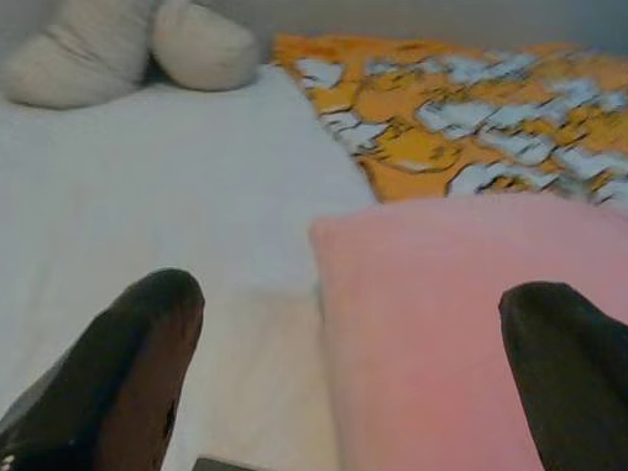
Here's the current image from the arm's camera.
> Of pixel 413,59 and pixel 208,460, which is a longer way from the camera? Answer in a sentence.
Of pixel 413,59 and pixel 208,460, the one farther from the camera is pixel 413,59.
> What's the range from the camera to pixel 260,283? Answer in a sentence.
The distance from the camera to pixel 260,283 is 18.8 inches.
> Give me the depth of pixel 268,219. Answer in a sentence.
In this image, the depth of pixel 268,219 is roughly 22.8 inches.
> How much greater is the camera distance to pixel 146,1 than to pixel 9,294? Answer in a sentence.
Along the optical axis, pixel 146,1 is offset behind pixel 9,294 by 17.1 inches.
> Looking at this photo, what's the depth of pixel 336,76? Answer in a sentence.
The z-distance from the camera to pixel 336,76 is 38.5 inches.
